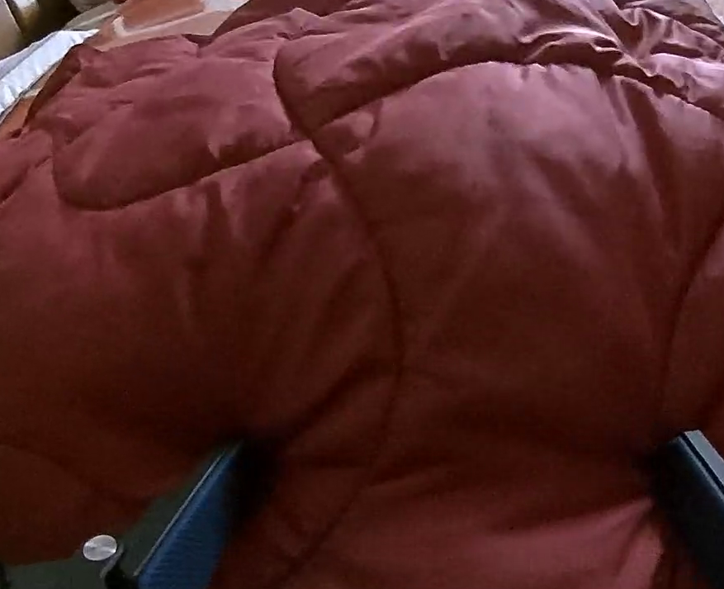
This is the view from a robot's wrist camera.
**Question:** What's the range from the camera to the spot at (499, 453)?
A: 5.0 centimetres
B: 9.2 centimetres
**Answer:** B

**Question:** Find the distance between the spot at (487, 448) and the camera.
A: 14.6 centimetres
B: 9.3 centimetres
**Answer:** B

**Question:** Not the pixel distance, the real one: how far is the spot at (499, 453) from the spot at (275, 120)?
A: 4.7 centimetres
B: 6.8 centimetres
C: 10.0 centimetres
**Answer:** C

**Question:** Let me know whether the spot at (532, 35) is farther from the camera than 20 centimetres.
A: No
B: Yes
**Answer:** A

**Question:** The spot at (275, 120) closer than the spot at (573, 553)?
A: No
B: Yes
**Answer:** A

